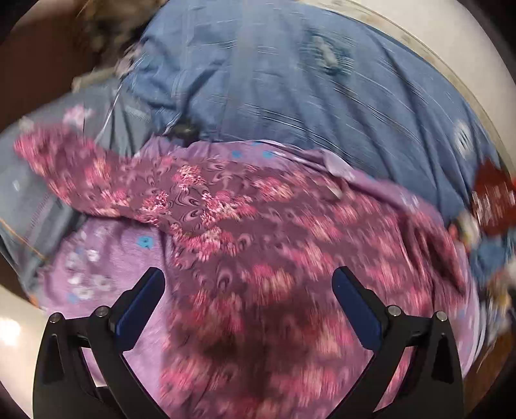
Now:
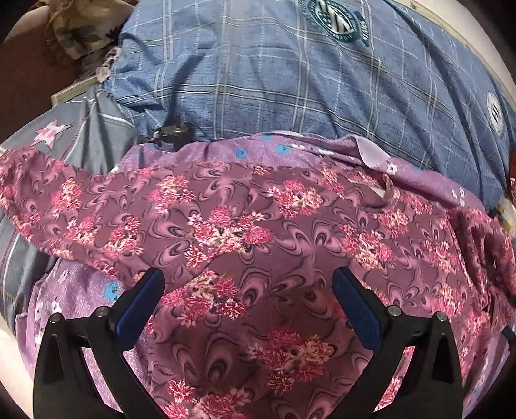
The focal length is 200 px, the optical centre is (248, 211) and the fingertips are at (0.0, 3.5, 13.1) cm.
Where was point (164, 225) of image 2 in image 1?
[186, 198]
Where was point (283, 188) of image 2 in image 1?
[266, 182]
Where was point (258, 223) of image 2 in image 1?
[248, 202]
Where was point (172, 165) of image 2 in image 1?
[187, 158]
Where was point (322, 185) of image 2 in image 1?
[294, 183]
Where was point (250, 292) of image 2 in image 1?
[242, 241]
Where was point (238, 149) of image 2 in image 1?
[234, 151]
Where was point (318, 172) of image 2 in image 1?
[291, 174]
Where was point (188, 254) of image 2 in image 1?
[203, 216]
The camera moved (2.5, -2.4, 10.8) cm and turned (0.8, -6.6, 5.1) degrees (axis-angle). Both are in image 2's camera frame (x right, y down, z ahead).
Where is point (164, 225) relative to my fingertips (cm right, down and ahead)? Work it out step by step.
Match in image 1: (186, 198)
Lens distortion: small
With the camera's turn undone = (186, 198) rotated by (-0.8, 6.6, -5.1) degrees = (210, 206)
Disparity in x = 210 − 164 = 46 px
Pixels from centre = 210 − 248 = -38 px
Depth = (focal length × move right − pixels from centre × move ahead) / disparity = (200 × 2.5 − (-38) × 10.8) / 46 = (500 − (-410.4)) / 46 = 910.4 / 46 = 19.8 cm
Right of the camera ≈ -8.9 cm
Down from the camera ≈ 1.5 cm
Offset = (right, down, depth) − fingertips = (-8.9, 1.5, 19.8) − (0.0, 3.5, 13.1) = (-8.9, -2.0, 6.7) cm
Between the fingers? no
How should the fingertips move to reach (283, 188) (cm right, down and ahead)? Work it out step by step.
Match in image 1: (266, 182)
Lens distortion: small
With the camera's turn undone = (266, 182) rotated by (-0.8, 6.6, -5.1) degrees = (287, 182)
Disparity in y = 182 − 188 = -6 px, too small to triangulate
Depth ≈ 23.3 cm
Right of the camera ≈ 4.2 cm
Down from the camera ≈ -2.8 cm
Offset = (right, down, depth) − fingertips = (4.2, -2.8, 23.3) − (0.0, 3.5, 13.1) = (4.2, -6.3, 10.2) cm
Between the fingers? no
